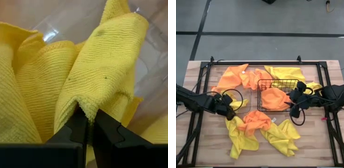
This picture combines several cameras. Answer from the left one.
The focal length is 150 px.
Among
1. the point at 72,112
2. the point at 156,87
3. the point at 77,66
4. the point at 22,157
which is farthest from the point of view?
the point at 156,87

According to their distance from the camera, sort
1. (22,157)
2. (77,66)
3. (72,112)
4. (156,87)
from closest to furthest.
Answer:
1. (22,157)
2. (72,112)
3. (77,66)
4. (156,87)

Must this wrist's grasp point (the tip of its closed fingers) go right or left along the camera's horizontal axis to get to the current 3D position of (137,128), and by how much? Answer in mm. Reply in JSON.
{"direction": "right", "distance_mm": 55}

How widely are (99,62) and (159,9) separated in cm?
12.9

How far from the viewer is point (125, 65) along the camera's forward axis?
0.111 m

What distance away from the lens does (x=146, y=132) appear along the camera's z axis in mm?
141

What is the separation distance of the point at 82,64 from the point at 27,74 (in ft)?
0.149

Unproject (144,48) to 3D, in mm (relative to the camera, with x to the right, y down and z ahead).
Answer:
(69, -40, 178)

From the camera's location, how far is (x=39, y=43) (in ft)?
0.480

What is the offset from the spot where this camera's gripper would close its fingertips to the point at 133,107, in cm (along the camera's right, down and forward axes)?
(4.4, 0.2, 3.7)

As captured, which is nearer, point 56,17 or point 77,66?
point 77,66

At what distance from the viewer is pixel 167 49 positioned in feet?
0.589

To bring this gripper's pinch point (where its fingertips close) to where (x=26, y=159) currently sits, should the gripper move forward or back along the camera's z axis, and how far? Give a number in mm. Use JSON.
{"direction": "back", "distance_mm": 75}

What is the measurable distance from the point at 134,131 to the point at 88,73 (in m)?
0.101

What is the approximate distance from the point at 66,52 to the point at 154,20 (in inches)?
4.97

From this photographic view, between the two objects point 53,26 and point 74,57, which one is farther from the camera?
point 53,26

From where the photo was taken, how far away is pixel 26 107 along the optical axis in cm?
10.6

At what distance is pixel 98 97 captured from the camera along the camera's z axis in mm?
92

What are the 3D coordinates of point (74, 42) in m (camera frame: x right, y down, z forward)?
(-0.011, -0.047, 0.173)

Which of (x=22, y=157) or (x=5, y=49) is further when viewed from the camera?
(x=5, y=49)

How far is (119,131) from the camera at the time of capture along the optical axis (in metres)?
0.069

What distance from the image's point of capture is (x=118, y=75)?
0.106m

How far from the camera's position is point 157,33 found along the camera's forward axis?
0.181 meters

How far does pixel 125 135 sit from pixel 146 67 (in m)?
0.130

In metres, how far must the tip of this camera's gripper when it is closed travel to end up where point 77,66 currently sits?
0.034

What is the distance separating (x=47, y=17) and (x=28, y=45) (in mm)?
57

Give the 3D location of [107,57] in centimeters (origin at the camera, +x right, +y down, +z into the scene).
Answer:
(1.8, -2.0, 11.5)
